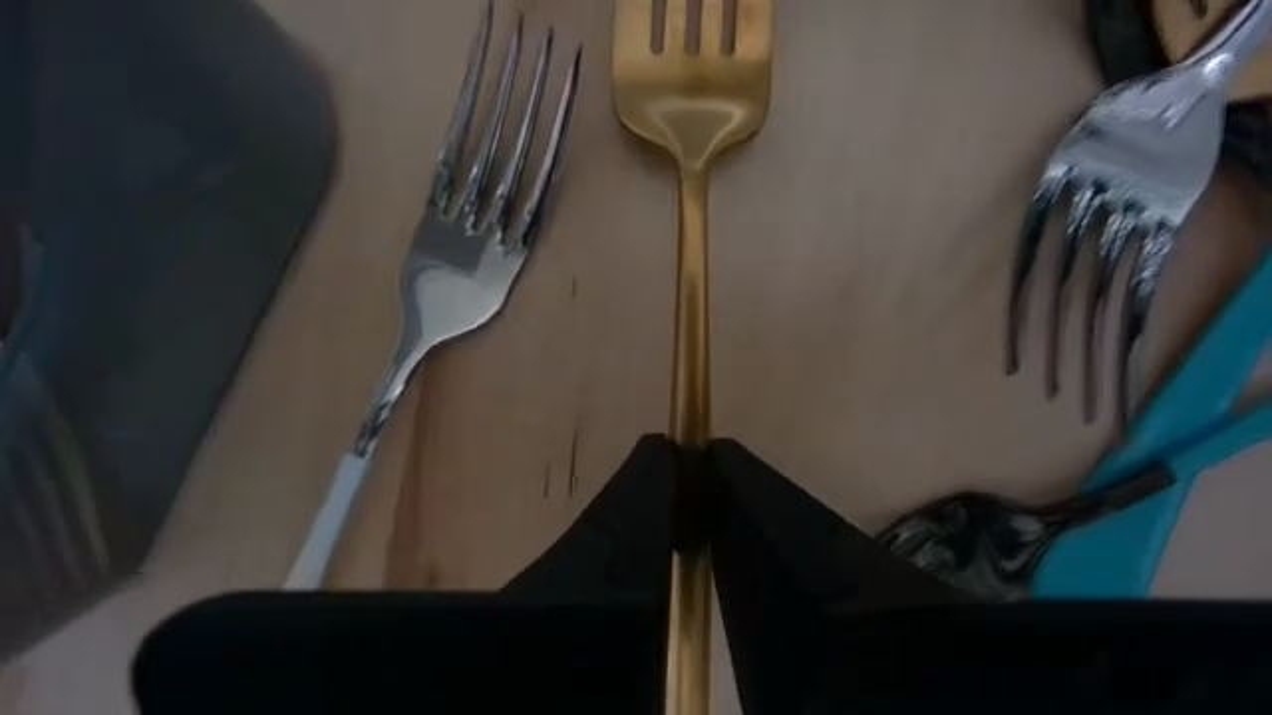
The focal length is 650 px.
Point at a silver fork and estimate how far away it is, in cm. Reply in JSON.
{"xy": [1133, 161], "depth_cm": 11.1}
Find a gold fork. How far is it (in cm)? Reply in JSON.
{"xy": [690, 60], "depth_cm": 10.9}
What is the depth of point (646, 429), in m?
0.118
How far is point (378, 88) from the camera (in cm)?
11.6
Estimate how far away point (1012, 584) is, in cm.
11.4
